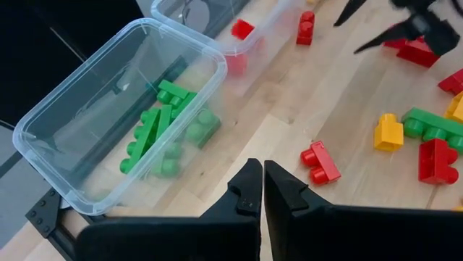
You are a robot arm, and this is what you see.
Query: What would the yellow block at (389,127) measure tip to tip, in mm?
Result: around 59 mm
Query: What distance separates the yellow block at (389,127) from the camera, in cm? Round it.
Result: around 37 cm
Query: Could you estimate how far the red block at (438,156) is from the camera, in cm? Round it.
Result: around 34 cm
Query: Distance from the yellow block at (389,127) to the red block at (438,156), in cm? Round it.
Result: around 7 cm
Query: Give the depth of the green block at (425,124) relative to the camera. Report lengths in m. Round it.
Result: around 0.37 m
